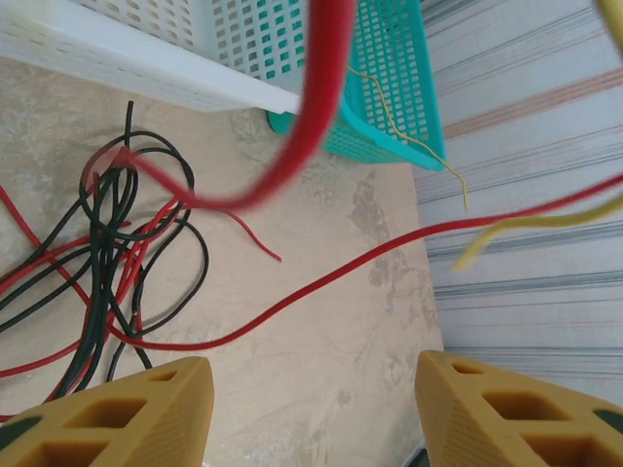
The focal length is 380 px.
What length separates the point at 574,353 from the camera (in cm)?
60.8

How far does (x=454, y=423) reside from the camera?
71 mm

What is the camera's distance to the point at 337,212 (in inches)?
18.33

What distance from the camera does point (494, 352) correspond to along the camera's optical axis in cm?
67.8

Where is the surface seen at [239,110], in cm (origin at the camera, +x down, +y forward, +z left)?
(-11.5, 36.0, 6.4)

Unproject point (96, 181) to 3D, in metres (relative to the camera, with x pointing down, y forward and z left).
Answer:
(-0.032, 0.240, 0.134)

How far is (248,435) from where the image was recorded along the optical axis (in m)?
0.302

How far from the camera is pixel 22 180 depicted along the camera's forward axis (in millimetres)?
211

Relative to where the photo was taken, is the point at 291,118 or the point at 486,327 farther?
the point at 486,327

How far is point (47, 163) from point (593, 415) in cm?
26.6

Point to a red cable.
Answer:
[321,97]

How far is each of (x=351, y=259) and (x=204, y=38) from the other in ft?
0.943

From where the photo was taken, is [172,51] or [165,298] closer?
[172,51]

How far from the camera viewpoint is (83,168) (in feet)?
0.780

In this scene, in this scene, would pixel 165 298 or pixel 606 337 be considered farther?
pixel 606 337

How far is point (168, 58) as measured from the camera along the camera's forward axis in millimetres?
176

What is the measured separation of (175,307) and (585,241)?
62.8 cm

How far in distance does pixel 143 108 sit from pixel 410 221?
47.3cm
